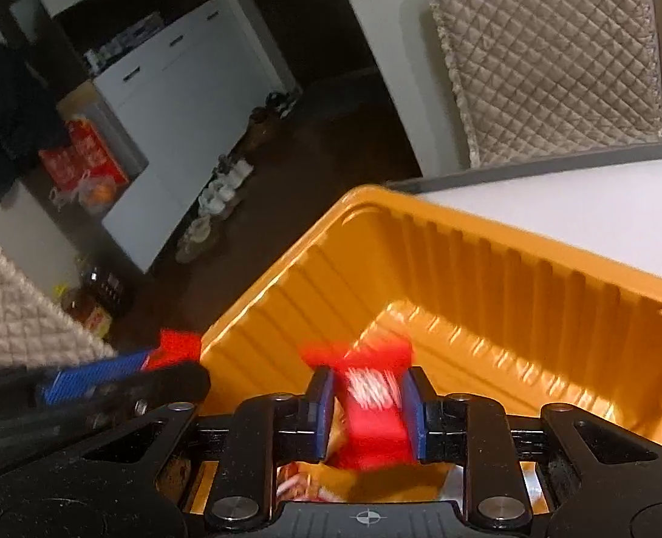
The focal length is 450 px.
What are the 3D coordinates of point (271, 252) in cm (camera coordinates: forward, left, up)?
(176.6, 23.4, 6.5)

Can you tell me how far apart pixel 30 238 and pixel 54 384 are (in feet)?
6.730

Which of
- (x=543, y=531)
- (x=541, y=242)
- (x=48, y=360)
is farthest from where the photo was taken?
(x=48, y=360)

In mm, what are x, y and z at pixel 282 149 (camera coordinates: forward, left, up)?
(2385, 266, 641)

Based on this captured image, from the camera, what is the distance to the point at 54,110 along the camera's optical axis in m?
1.669

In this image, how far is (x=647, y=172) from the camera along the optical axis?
0.862 ft

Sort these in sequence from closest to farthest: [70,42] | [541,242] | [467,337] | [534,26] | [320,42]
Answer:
[541,242] → [467,337] → [534,26] → [70,42] → [320,42]

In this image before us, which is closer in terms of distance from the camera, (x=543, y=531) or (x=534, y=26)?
(x=543, y=531)

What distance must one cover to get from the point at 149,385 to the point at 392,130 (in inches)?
78.59

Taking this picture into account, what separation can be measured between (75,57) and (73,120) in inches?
11.34

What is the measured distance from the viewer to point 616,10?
2.004 ft

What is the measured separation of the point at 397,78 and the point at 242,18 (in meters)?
1.892

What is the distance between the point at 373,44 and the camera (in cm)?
107.3

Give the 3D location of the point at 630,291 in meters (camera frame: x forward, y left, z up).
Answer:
(0.145, -0.113, -0.009)

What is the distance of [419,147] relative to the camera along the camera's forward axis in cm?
128.4

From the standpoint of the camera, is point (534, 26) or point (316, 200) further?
point (316, 200)

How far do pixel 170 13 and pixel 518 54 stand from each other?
2132mm

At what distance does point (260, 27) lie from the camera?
8.509 feet

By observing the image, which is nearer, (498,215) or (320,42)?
(498,215)

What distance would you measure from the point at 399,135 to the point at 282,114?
3.301ft

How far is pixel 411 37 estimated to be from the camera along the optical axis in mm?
1028

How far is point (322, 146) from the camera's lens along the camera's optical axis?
2192 millimetres

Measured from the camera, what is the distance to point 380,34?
3.428 feet
